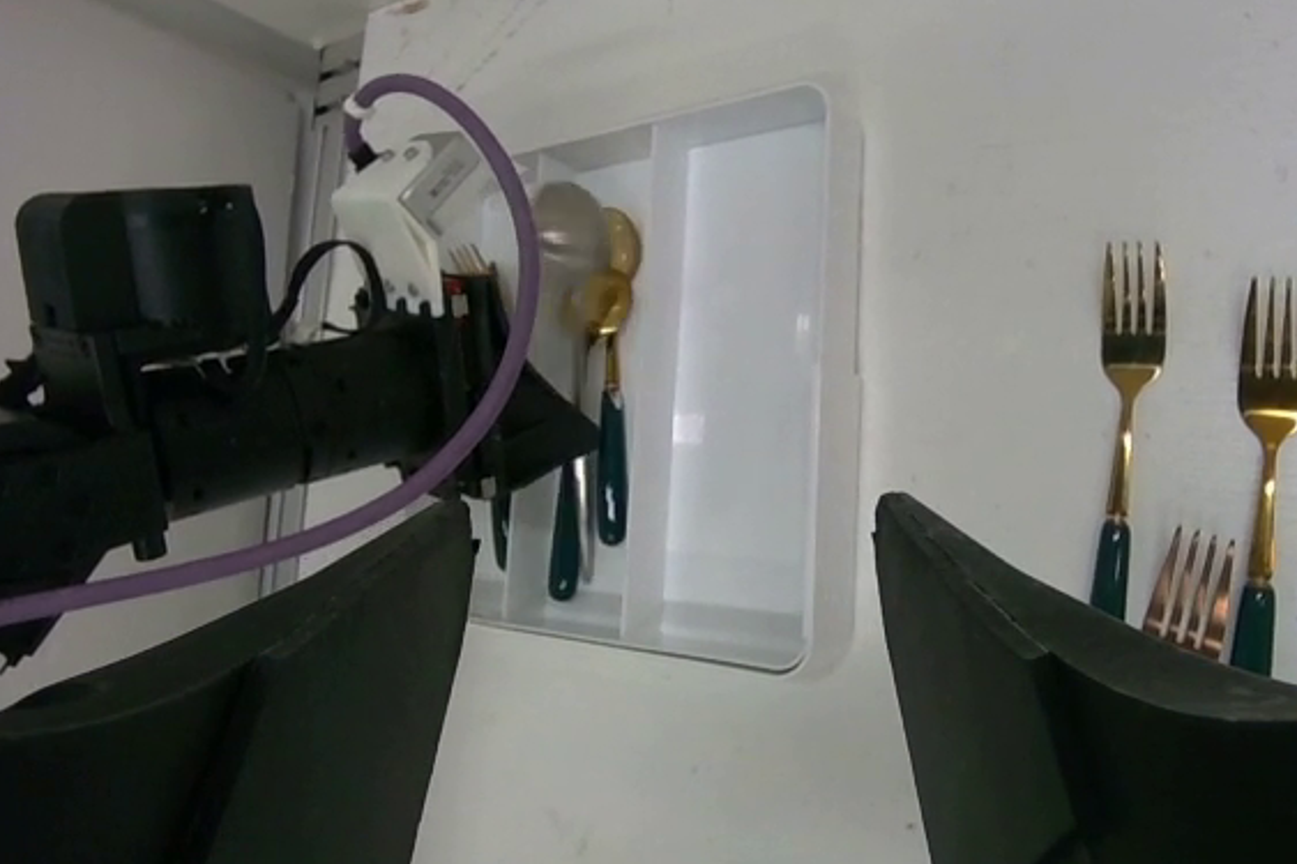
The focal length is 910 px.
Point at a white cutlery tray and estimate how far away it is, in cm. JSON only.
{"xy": [733, 565], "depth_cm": 44.1}
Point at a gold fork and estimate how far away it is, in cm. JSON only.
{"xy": [1189, 604], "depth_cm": 33.4}
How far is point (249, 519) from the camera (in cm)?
76.5
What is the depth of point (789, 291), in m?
0.45
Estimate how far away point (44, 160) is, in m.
0.63
